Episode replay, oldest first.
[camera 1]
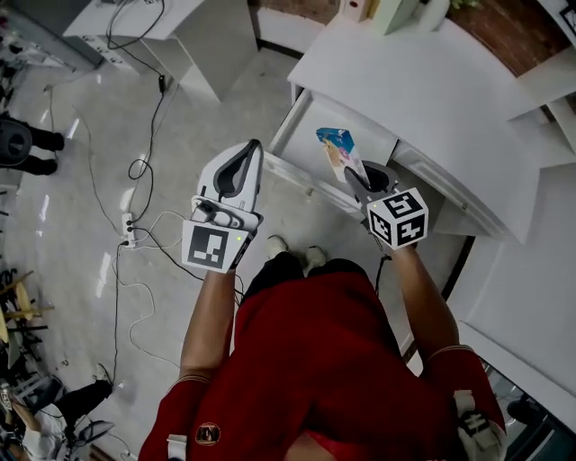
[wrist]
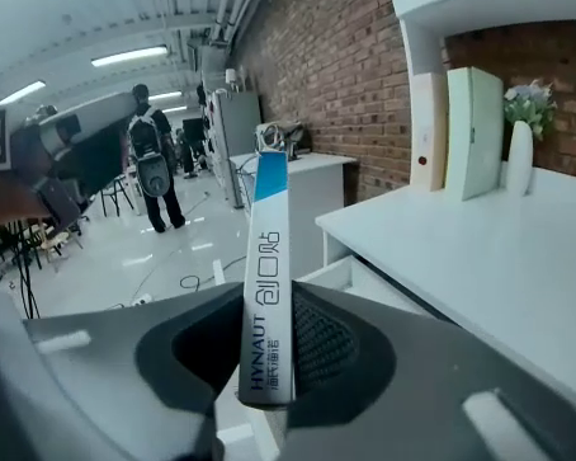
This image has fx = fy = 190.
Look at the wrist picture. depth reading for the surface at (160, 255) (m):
1.7
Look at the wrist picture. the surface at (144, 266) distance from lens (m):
1.5
